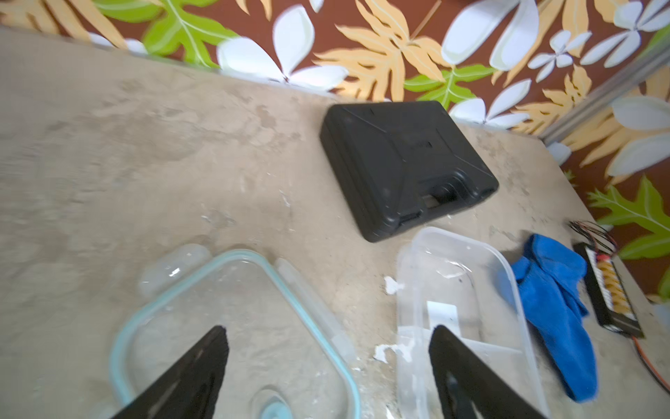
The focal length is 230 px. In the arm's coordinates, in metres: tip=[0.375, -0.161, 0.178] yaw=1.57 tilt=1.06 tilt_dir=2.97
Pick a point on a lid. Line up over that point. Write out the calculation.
Lid: at (287, 377)
Spot straight below the gripper: (282, 355)
Offset right in the picture ~ 0.006 m
Offset up in the picture ~ -0.017 m
Picture right, in the arm's axes = (cos(yaw), sin(yaw)) = (cos(1.57), sin(1.57)) = (0.001, 1.000)
Picture up, in the arm's axes = (-sin(yaw), cos(yaw)) = (-1.000, 0.001)
Move = offset right * picture right + offset up * picture up = 0.006 * (0.001, 1.000) + (-0.017) * (-1.000, 0.001) = (0.017, 0.006) m
Goal = tip + move = (0.375, -0.161) + (0.017, 0.006) = (0.392, -0.155) m
Distance to move = sqrt(0.017**2 + 0.006**2) = 0.018 m
Lined up to begin with (within 0.02 m)? 0.018 < 0.02, so yes
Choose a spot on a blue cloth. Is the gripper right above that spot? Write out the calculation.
Blue cloth: at (550, 269)
Spot straight below the gripper: (282, 355)
Offset right in the picture ~ 0.383 m
Offset up in the picture ~ 0.106 m
Picture right, in the arm's axes = (cos(yaw), sin(yaw)) = (cos(1.57), sin(1.57)) = (0.001, 1.000)
Picture up, in the arm's axes = (-sin(yaw), cos(yaw)) = (-1.000, 0.001)
Move = offset right * picture right + offset up * picture up = 0.383 * (0.001, 1.000) + 0.106 * (-1.000, 0.001) = (-0.106, 0.383) m
Goal = tip + move = (0.375, -0.161) + (-0.106, 0.383) = (0.269, 0.222) m
Distance to move = sqrt((-0.106)**2 + 0.383**2) = 0.397 m
Lined up (within 0.02 m)? 0.397 >= 0.02, so no
